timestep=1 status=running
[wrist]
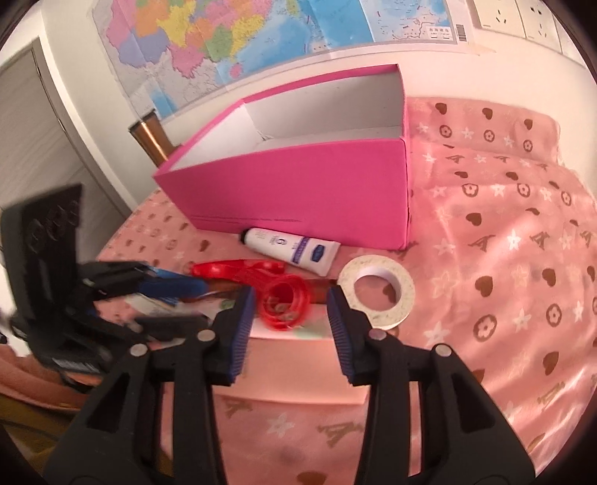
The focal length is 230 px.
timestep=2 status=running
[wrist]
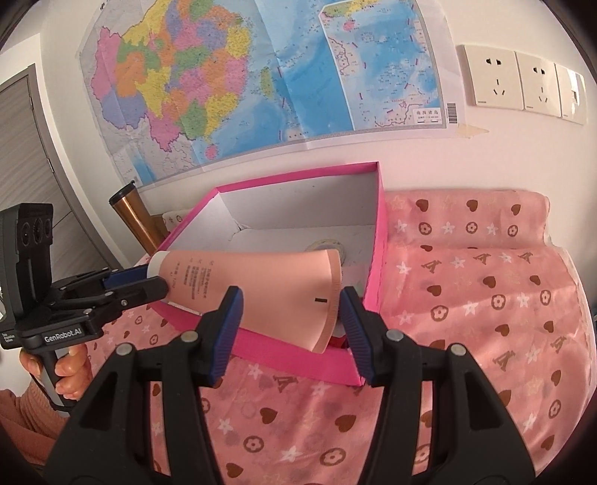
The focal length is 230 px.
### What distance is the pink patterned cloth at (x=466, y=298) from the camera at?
Around 19 centimeters

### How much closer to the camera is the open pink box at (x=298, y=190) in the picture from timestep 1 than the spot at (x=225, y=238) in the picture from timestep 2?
26 centimeters

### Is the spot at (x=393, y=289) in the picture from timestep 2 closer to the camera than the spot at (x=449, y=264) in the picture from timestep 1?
No

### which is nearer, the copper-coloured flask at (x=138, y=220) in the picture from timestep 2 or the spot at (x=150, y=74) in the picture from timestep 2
The spot at (x=150, y=74) in the picture from timestep 2

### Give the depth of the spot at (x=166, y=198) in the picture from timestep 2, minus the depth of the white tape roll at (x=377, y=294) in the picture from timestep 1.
42 centimeters

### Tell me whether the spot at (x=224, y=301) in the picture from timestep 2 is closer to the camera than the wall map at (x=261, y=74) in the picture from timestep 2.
Yes

